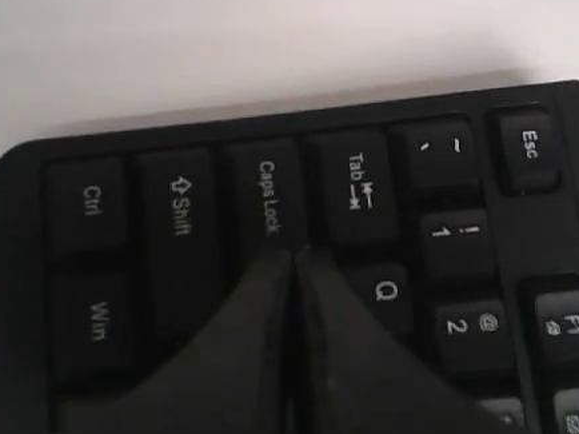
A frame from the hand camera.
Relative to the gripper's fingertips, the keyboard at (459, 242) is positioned 3.6cm to the right, 0.6cm up and 2.2cm forward.
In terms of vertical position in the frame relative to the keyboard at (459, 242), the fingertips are further down.
